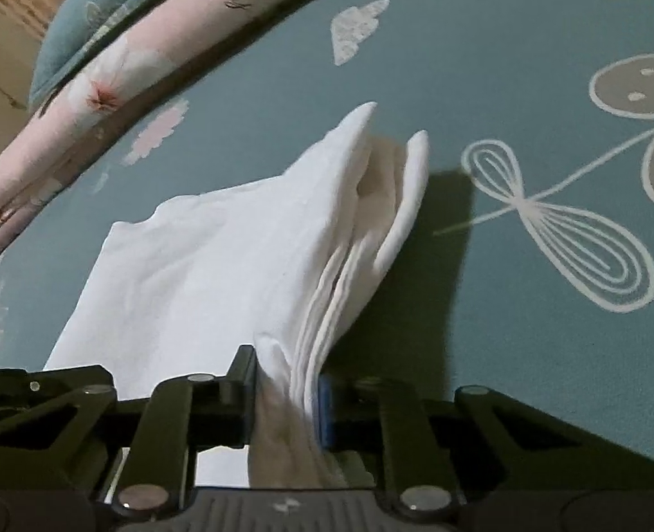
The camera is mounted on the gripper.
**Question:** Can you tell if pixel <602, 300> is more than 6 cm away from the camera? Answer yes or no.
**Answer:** yes

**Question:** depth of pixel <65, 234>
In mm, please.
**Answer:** That's 673 mm.

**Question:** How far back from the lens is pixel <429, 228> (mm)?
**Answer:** Approximately 215 mm.

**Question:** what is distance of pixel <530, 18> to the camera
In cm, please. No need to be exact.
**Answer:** It's about 26 cm away.

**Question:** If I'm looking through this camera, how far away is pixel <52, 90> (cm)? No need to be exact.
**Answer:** Its depth is about 81 cm.

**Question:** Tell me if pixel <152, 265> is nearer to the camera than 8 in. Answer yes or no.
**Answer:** no

